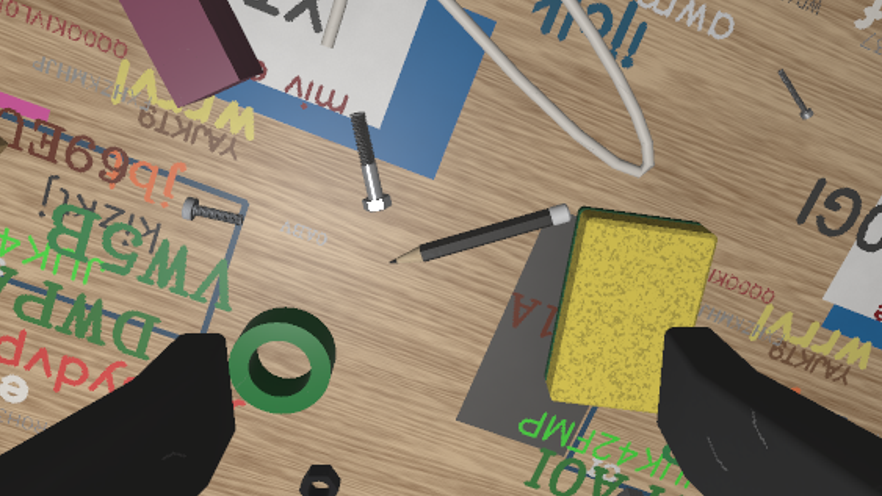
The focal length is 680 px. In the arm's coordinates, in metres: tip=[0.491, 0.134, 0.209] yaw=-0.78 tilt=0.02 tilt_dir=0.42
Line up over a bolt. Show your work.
Bolt: pixel (368, 166)
Spot straight below the gripper: (440, 155)
Offset right in the image: about -0.035 m
Offset up in the image: about -0.003 m
Image right, in the arm's axes = (cos(yaw), sin(yaw)) = (cos(-0.78), sin(-0.78)) = (0.711, -0.703)
Image up, in the arm's axes = (-sin(yaw), cos(yaw)) = (0.703, 0.711)
Move = offset right * image right + offset up * image up = -0.035 * (0.711, -0.703) + (-0.003) * (0.703, 0.711) = (-0.027, 0.022) m
Target = tip + move = (0.491, 0.134) + (-0.027, 0.022) = (0.464, 0.156) m
Length of the move = sqrt((-0.027)^2 + 0.022^2) = 0.035 m
Already lined up (within 0.02 m)? 0.035 >= 0.02, so no
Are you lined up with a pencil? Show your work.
Pencil: pixel (487, 235)
Spot straight below the gripper: (440, 155)
Offset right in the image: about 0.022 m
Offset up in the image: about -0.040 m
Image right, in the arm's axes = (cos(yaw), sin(yaw)) = (cos(-0.78), sin(-0.78)) = (0.711, -0.703)
Image up, in the arm's axes = (-sin(yaw), cos(yaw)) = (0.703, 0.711)
Move = offset right * image right + offset up * image up = 0.022 * (0.711, -0.703) + (-0.040) * (0.703, 0.711) = (-0.012, -0.044) m
Target = tip + move = (0.491, 0.134) + (-0.012, -0.044) = (0.479, 0.090) m
Length of the move = sqrt((-0.012)^2 + (-0.044)^2) = 0.046 m
Lined up (within 0.02 m)? 0.046 >= 0.02, so no
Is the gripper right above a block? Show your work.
Block: pixel (187, 27)
Spot straight below the gripper: (440, 155)
Offset right in the image: about -0.104 m
Offset up in the image: about 0.064 m
Image right, in the arm's axes = (cos(yaw), sin(yaw)) = (cos(-0.78), sin(-0.78)) = (0.711, -0.703)
Image up, in the arm's axes = (-sin(yaw), cos(yaw)) = (0.703, 0.711)
Move = offset right * image right + offset up * image up = -0.104 * (0.711, -0.703) + 0.064 * (0.703, 0.711) = (-0.029, 0.119) m
Target = tip + move = (0.491, 0.134) + (-0.029, 0.119) = (0.462, 0.253) m
Length of the move = sqrt((-0.029)^2 + 0.119^2) = 0.122 m
Lined up (within 0.02 m)? 0.122 >= 0.02, so no
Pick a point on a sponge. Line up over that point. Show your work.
Sponge: pixel (624, 305)
Spot straight below the gripper: (440, 155)
Offset right in the image: about 0.089 m
Offset up in the image: about -0.073 m
Image right, in the arm's axes = (cos(yaw), sin(yaw)) = (cos(-0.78), sin(-0.78)) = (0.711, -0.703)
Image up, in the arm's axes = (-sin(yaw), cos(yaw)) = (0.703, 0.711)
Move = offset right * image right + offset up * image up = 0.089 * (0.711, -0.703) + (-0.073) * (0.703, 0.711) = (0.012, -0.114) m
Target = tip + move = (0.491, 0.134) + (0.012, -0.114) = (0.503, 0.020) m
Length of the move = sqrt(0.012^2 + (-0.114)^2) = 0.115 m
Already lined up (within 0.02 m)? 0.115 >= 0.02, so no
